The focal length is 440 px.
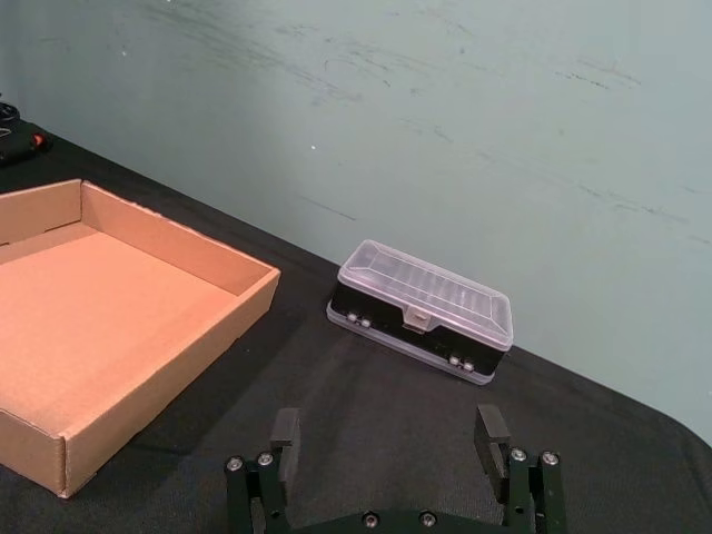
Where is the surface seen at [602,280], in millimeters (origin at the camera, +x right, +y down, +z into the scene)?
(367, 19, 646)

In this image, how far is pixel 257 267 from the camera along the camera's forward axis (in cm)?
36.0

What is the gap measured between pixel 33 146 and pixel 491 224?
59.7 centimetres

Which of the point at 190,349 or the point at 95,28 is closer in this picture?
the point at 190,349

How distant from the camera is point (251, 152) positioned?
2.526 feet

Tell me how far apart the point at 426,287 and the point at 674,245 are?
0.43 m

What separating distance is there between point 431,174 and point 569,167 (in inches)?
7.65

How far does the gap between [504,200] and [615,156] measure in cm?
15.3

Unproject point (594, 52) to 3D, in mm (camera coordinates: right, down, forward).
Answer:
(305, -274, 553)

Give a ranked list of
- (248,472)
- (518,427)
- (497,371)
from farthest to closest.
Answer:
(497,371)
(518,427)
(248,472)

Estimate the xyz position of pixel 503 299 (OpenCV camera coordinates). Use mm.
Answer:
(142, 31, 421)

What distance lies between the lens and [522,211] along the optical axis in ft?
2.14

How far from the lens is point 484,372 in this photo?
36.6cm

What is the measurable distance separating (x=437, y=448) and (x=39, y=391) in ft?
0.80

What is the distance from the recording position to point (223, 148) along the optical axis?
2.580 ft

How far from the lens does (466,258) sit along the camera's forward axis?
0.70 m

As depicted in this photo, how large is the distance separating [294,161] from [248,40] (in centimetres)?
20.3

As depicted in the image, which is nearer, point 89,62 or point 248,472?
point 248,472

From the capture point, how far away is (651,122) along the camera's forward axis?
0.56 metres

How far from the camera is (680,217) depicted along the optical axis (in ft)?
1.91

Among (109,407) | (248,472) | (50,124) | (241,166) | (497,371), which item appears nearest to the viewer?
(248,472)

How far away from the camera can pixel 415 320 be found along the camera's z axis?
1.194 feet

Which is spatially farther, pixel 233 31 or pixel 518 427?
pixel 233 31
